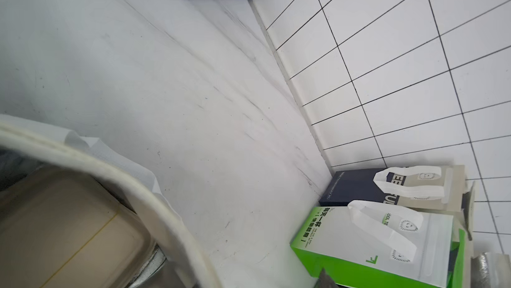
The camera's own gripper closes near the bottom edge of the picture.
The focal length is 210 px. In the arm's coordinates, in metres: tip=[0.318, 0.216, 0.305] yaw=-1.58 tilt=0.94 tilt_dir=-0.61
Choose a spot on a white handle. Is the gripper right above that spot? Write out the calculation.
White handle: at (425, 190)
Where the gripper would land: (151, 245)
Gap right in the image ≈ 0.402 m
Gap up in the image ≈ 0.092 m
Image right, in the arm's axes = (cos(yaw), sin(yaw)) = (cos(-1.58), sin(-1.58)) = (-0.009, -1.000)
Image up, in the arm's axes = (-sin(yaw), cos(yaw)) = (1.000, -0.009)
Move = gap right · image right + gap up · image up = 0.402 · (-0.009, -1.000) + 0.092 · (1.000, -0.009) = (0.088, -0.403) m
Goal = tip + move = (0.318, 0.216) + (0.088, -0.403) = (0.406, -0.187) m
Distance to move = √(0.088² + (-0.403)²) = 0.412 m
Lined up (within 0.02 m)? 0.412 ≥ 0.02, so no
